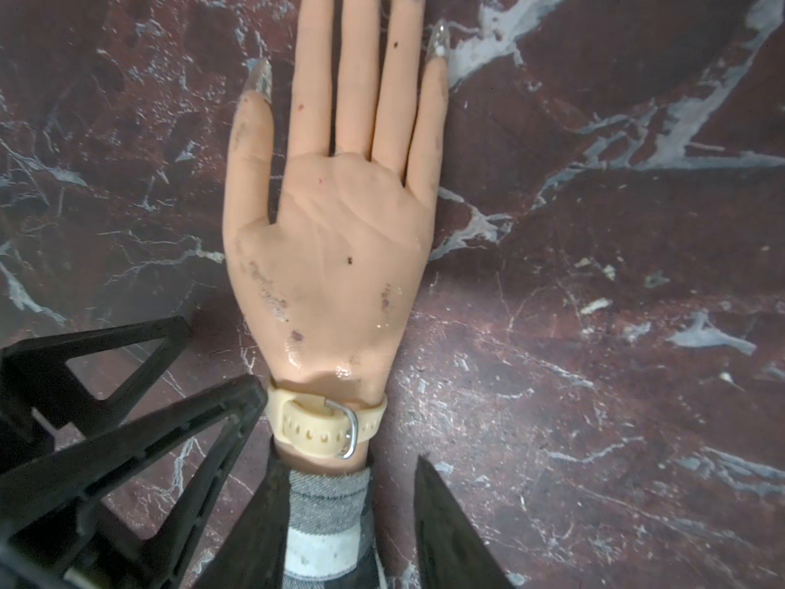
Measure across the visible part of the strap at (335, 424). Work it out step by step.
Real size ≈ 4.8 cm
Endpoints: (268, 419), (378, 428)
Apparent size = √((378 − 268)² + (428 − 419)²) = 110 px
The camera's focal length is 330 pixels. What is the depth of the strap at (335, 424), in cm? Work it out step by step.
Distance from the camera = focal length × real size ÷ apparent size = 330 × 4.8 ÷ 110 = 14.4 cm
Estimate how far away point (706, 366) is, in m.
0.130
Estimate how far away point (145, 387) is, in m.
0.198
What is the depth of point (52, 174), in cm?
23.1
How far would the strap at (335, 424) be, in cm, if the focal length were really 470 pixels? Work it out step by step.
Distance from the camera = focal length × real size ÷ apparent size = 470 × 4.8 ÷ 110 = 20.5 cm
